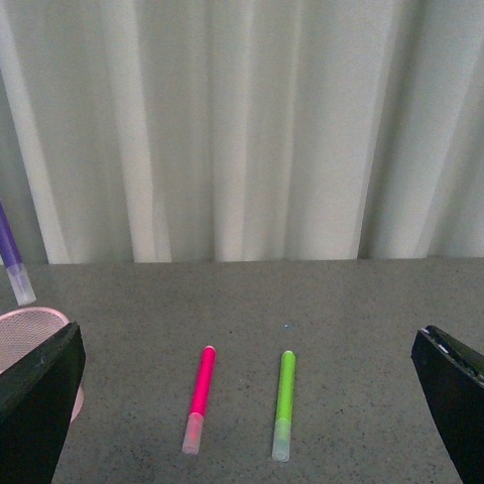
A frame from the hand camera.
Report fingertip-to-pink pen at 203,383 range. Use centimeters. -> about 35.9 cm
